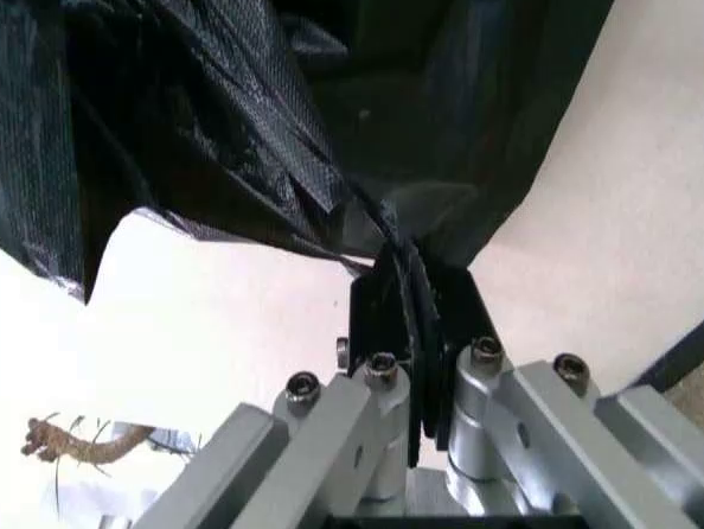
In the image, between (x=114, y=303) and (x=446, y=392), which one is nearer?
(x=446, y=392)

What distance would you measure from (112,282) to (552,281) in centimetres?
47.1

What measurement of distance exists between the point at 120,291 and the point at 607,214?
0.497m

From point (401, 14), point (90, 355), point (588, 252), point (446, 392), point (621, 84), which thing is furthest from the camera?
point (90, 355)

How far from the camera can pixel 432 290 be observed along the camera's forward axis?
0.367 ft

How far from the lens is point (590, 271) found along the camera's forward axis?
40.0cm

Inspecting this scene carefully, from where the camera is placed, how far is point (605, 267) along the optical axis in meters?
0.397

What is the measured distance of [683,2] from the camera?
25.2 cm

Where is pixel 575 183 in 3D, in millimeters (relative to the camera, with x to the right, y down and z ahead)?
(199, -54, 337)

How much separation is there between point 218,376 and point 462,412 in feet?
1.567

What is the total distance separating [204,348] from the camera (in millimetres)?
478

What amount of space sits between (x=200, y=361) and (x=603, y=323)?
49.7cm

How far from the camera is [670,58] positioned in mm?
274

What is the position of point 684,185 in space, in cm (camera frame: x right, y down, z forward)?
(29.8, -5.3, 33.7)

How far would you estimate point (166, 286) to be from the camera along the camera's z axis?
41.4cm

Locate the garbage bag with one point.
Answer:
(373, 227)

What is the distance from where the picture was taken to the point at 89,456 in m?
0.862

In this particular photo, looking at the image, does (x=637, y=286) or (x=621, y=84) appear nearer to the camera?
(x=621, y=84)
